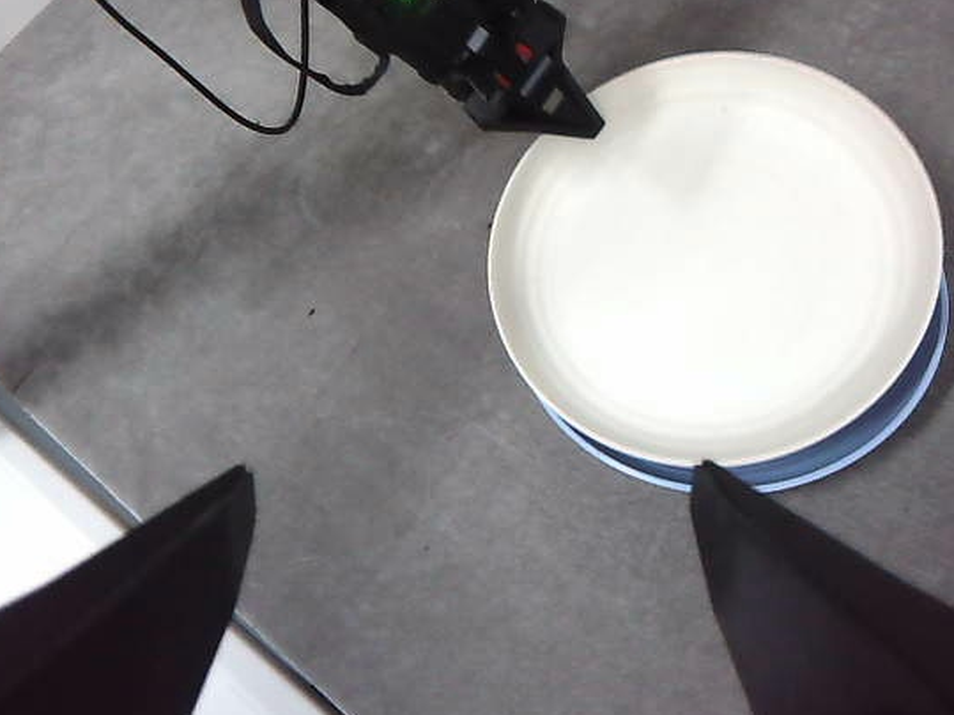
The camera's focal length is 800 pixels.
The gripper backs away from the blue plate at x=809, y=464 by moving to the left.
The white plate at x=715, y=273 is, relative to the gripper in this image, on the right.
The vertical direction in the picture that takes the blue plate at x=809, y=464 to the white plate at x=715, y=273 is up.
